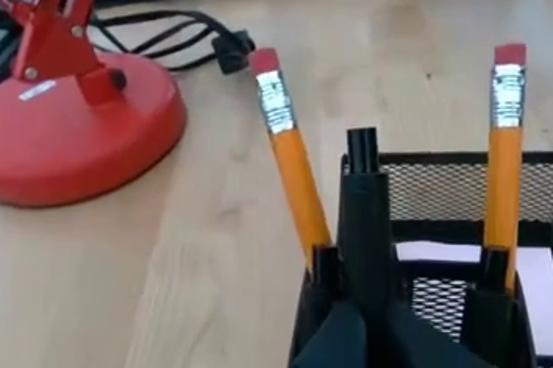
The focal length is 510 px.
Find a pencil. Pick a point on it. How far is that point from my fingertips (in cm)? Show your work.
Where the fingertips would meet: pixel (369, 319), depth ≈ 11.0 cm
Pencil: pixel (275, 100), depth ≈ 11.7 cm
Ahead = object depth - fingertip depth = 11.7 - 11.0 = 0.7 cm
Right of the fingertips ≈ -2.1 cm
Down from the fingertips ≈ -4.9 cm
Total distance = √(ahead² + right² + down²) = √(0.7² + (-2.1)² + (-4.9)²) = 5.4 cm
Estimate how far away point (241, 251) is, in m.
0.27
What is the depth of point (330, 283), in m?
0.12
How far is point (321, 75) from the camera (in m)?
0.37
